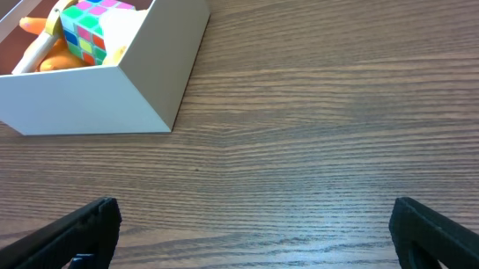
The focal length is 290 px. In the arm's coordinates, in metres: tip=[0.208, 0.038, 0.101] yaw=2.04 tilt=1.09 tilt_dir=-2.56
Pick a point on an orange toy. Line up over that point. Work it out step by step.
Orange toy: pixel (61, 59)
Going straight down, the gripper lands at: (287, 268)
Error right in the picture ≈ -0.221 m
Error up in the picture ≈ 0.192 m
Picture right, in the arm's axes = (cos(yaw), sin(yaw)) = (cos(2.04), sin(2.04)) = (-0.452, 0.892)
Picture up, in the arm's axes = (-sin(yaw), cos(yaw)) = (-0.892, -0.452)
Move = error right × picture right + error up × picture up = -0.221 × (-0.452, 0.892) + 0.192 × (-0.892, -0.452) = (-0.071, -0.284) m
New position = tip + move = (0.208, 0.038) + (-0.071, -0.284) = (0.137, -0.246) m
Distance to move = √((-0.071)² + (-0.284)²) = 0.293 m
Lined up before the move (within 0.02 m)? 0.293 ≥ 0.02, so no
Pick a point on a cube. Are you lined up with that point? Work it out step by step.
Cube: pixel (80, 17)
Going straight down, the gripper lands at: (287, 268)
Error right in the picture ≈ -0.184 m
Error up in the picture ≈ 0.214 m
Picture right, in the arm's axes = (cos(yaw), sin(yaw)) = (cos(2.04), sin(2.04)) = (-0.452, 0.892)
Picture up, in the arm's axes = (-sin(yaw), cos(yaw)) = (-0.892, -0.452)
Move = error right × picture right + error up × picture up = -0.184 × (-0.452, 0.892) + 0.214 × (-0.892, -0.452) = (-0.108, -0.261) m
New position = tip + move = (0.208, 0.038) + (-0.108, -0.261) = (0.100, -0.223) m
Distance to move = √((-0.108)² + (-0.261)²) = 0.282 m
Lined up (within 0.02 m)? 0.282 ≥ 0.02, so no
